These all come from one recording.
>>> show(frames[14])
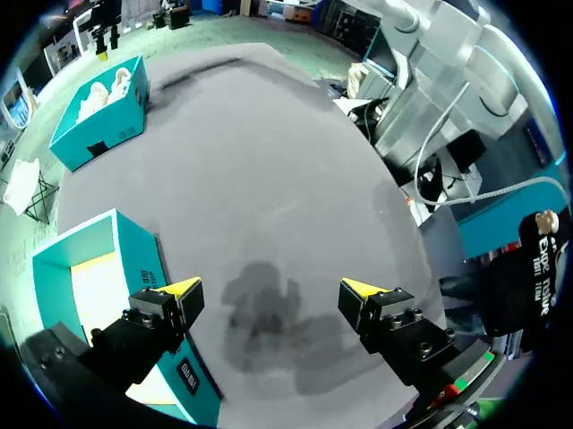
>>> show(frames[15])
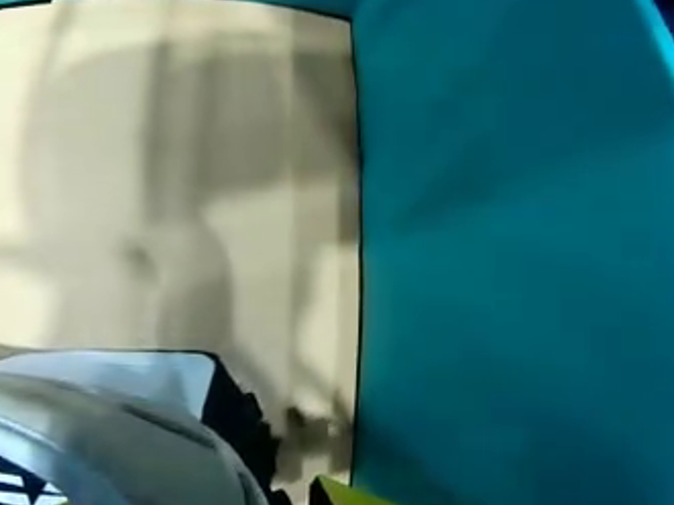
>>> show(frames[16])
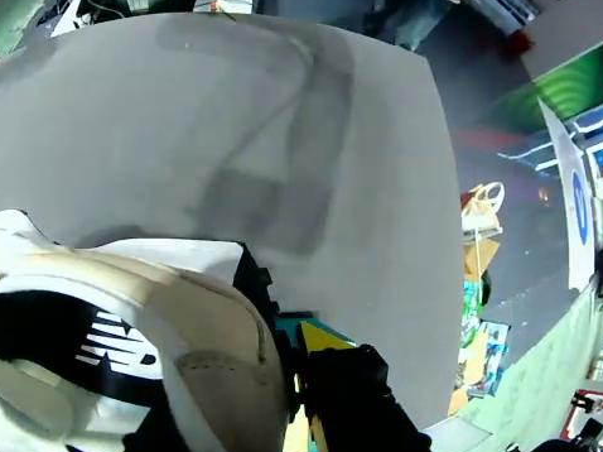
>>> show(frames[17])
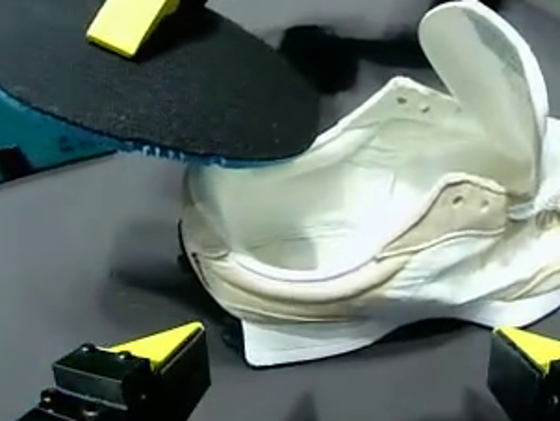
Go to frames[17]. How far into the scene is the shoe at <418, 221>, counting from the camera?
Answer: About 0.14 metres.
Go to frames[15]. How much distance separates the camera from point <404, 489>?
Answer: Roughly 0.12 metres.
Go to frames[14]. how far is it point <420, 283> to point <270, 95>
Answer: Just about 0.71 metres.
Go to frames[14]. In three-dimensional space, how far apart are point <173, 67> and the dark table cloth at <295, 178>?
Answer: 0.75 metres
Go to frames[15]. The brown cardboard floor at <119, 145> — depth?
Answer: Around 0.15 metres.
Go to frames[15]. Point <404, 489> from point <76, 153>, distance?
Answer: Straight line: 0.17 metres.
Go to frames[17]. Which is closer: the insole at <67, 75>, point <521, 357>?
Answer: Point <521, 357>, I think.
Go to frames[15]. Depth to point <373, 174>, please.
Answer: 0.17 metres or so.
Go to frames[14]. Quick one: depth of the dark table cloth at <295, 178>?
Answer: It's 0.42 metres away.
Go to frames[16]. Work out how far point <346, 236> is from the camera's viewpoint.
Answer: Roughly 0.46 metres.
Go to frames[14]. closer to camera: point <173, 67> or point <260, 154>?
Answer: Point <260, 154> sits closer.
